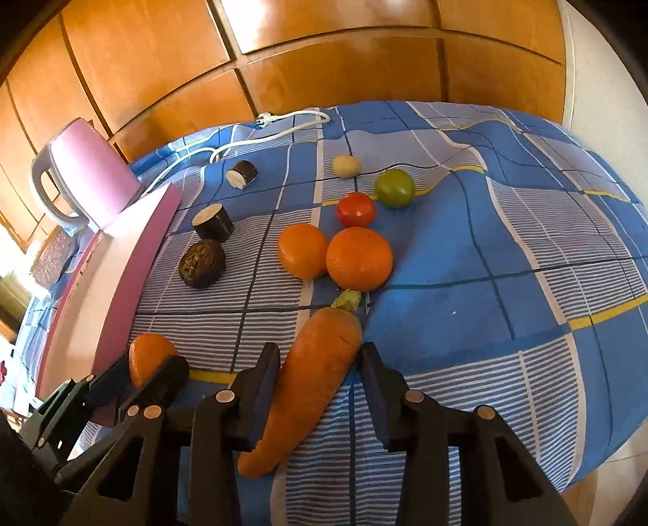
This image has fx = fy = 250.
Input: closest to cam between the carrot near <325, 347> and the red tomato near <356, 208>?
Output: The carrot, it seems.
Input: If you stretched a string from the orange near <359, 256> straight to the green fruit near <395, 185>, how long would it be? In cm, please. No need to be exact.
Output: Roughly 8 centimetres in a straight line.
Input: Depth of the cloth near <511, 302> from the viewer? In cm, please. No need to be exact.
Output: Depth: 12 centimetres.
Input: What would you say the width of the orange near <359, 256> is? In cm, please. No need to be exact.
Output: Maybe 4 centimetres.
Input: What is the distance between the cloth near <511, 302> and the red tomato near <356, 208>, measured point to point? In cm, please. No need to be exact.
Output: Roughly 12 centimetres in a straight line.
